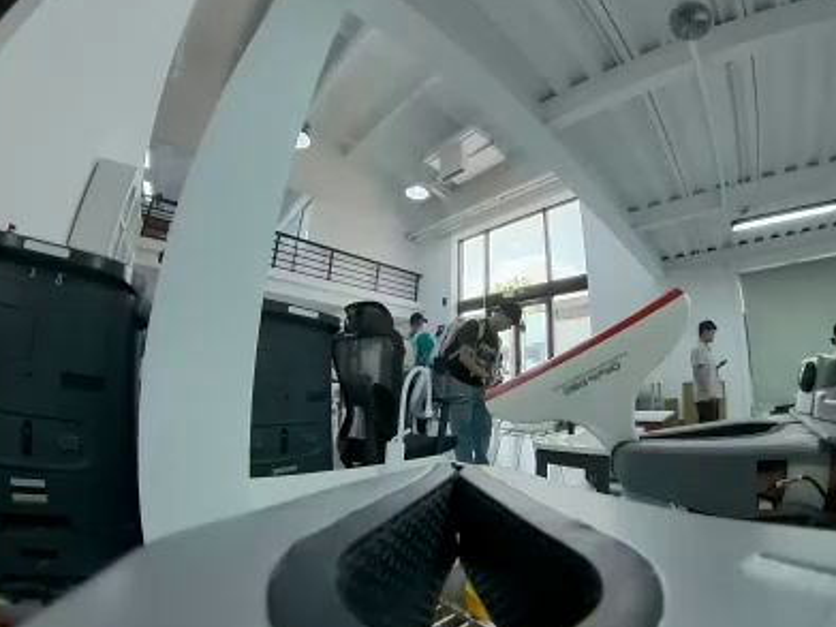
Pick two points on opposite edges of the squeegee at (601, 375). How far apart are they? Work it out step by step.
Physical size ~ 5.8 cm
Edges: (584, 343), (632, 430)
Apparent size = sqrt((632 - 584)**2 + (430 - 343)**2) = 99 px
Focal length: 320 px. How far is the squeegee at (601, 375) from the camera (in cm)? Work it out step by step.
Depth = focal length * physical size / apparent size = 320 * 5.8 / 99 = 18.7 cm
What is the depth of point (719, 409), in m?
2.872
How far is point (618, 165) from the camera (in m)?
2.542
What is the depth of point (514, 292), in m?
6.421
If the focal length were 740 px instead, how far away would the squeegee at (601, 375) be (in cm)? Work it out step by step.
Depth = focal length * physical size / apparent size = 740 * 5.8 / 99 = 43.4 cm
